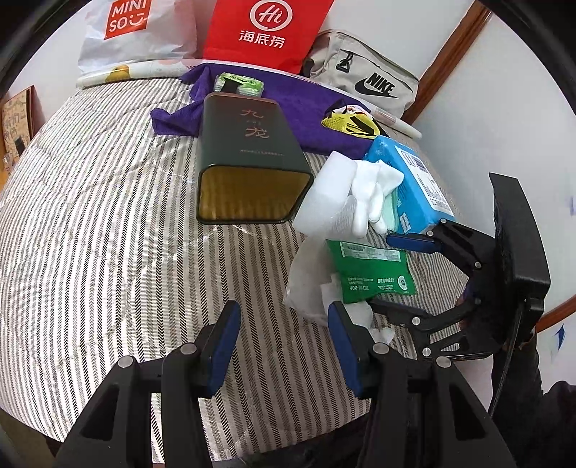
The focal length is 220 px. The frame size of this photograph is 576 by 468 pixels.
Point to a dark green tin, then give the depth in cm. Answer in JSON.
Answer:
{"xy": [248, 151], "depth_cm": 13.4}

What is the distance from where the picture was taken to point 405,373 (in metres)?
0.061

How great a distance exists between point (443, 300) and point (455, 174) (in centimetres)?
56.3

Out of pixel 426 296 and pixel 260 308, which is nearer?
pixel 260 308

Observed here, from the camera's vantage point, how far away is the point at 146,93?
0.768ft

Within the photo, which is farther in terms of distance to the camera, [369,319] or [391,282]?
[391,282]

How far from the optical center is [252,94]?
27.8cm

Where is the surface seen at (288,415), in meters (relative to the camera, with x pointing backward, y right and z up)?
(-0.122, 0.003, -0.114)

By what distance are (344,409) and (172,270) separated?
0.551 feet

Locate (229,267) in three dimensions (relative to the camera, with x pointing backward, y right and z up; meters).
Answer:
(-0.161, -0.041, -0.013)

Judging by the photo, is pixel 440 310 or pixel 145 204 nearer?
pixel 145 204

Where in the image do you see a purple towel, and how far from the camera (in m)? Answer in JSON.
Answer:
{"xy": [306, 107], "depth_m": 0.338}

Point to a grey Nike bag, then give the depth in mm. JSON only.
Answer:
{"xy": [367, 79], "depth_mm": 393}

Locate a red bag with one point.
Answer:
(266, 28)

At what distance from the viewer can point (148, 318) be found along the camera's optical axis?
0.122 m

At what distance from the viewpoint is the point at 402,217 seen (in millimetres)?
241

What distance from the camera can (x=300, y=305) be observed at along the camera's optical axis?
154 mm

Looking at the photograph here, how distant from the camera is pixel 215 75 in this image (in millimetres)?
271

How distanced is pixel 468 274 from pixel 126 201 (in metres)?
0.318

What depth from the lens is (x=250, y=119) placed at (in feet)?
0.511

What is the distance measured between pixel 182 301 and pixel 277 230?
0.099 metres

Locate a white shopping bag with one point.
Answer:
(133, 32)
